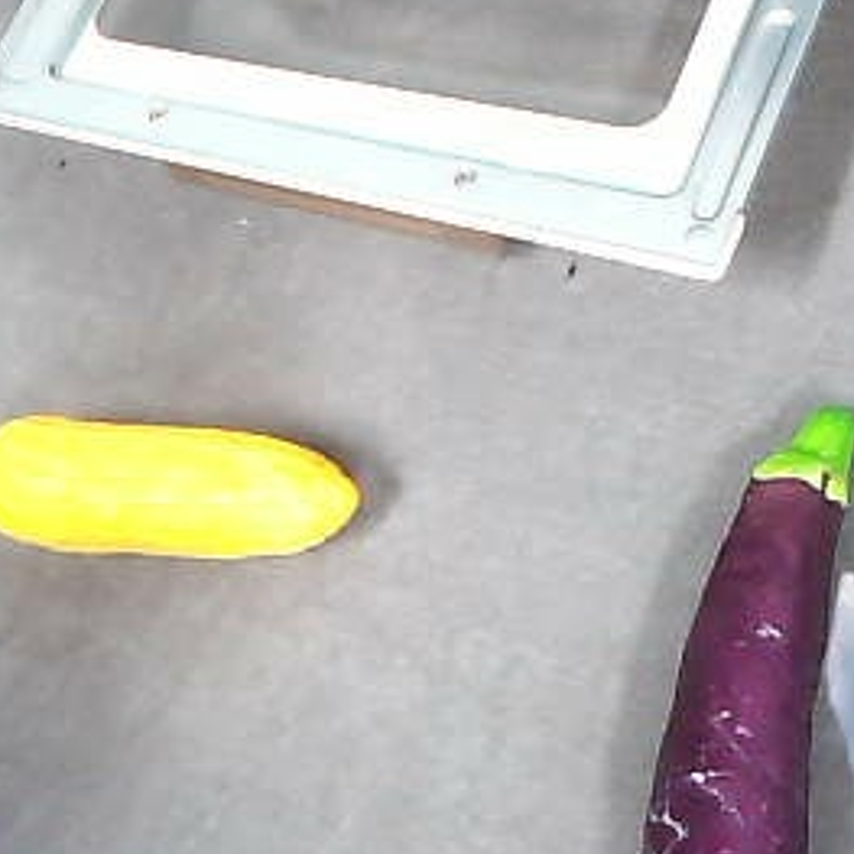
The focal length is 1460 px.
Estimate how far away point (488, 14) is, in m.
0.52
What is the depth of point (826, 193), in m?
0.45
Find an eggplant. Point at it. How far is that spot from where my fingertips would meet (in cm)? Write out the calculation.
Where the fingertips would meet: at (362, 694), depth ≈ 12.3 cm
Eggplant: at (725, 832), depth ≈ 35.1 cm
Ahead = object depth − fingertip depth = 35.1 − 12.3 = 22.8 cm
Right of the fingertips ≈ 8.9 cm
Down from the fingertips ≈ 8.8 cm
Distance = √(ahead² + right² + down²) = √(22.8² + 8.9² + 8.8²) = 26.0 cm
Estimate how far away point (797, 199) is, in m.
0.45
